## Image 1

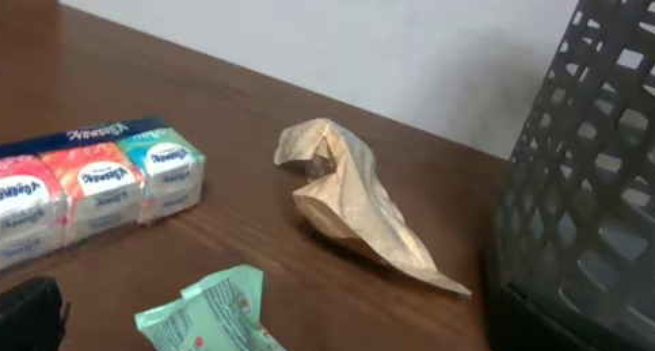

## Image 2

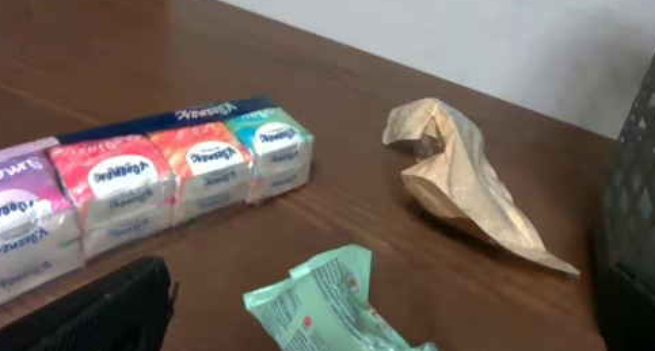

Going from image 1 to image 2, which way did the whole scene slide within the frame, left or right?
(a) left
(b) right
b
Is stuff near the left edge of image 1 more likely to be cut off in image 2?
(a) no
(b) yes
a
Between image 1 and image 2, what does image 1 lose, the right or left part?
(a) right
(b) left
b
